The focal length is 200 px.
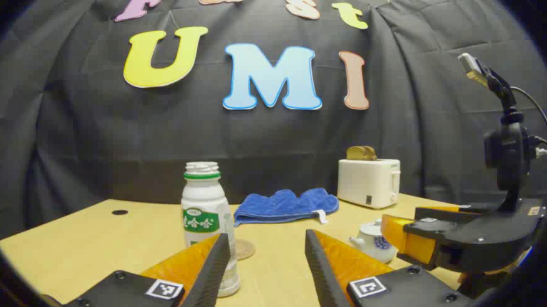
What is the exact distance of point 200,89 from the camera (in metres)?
0.509

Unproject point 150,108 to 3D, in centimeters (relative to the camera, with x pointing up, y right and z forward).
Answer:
(14.7, -36.0, 48.9)

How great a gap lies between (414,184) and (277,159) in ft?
1.427

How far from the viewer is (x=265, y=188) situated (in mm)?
542

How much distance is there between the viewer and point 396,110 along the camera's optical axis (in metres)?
0.498

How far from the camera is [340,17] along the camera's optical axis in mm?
553

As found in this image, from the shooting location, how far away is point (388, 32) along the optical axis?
49.7cm

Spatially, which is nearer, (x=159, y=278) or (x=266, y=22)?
(x=159, y=278)

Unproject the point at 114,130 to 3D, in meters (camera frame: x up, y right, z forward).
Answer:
(0.078, -0.493, 0.473)

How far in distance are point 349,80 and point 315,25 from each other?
0.846 ft

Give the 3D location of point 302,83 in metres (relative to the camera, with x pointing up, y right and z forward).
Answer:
(0.232, 0.087, 0.544)

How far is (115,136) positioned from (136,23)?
1.588ft

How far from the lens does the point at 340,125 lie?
1.834 ft

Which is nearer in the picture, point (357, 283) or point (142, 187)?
point (357, 283)

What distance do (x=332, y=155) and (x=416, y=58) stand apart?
50.0 centimetres

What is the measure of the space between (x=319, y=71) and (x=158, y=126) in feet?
1.680

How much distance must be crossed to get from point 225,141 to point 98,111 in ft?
1.528

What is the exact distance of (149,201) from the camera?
0.496 metres

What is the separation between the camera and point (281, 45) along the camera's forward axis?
53.5cm

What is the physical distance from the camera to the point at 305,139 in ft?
1.797

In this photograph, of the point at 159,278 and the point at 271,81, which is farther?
the point at 271,81
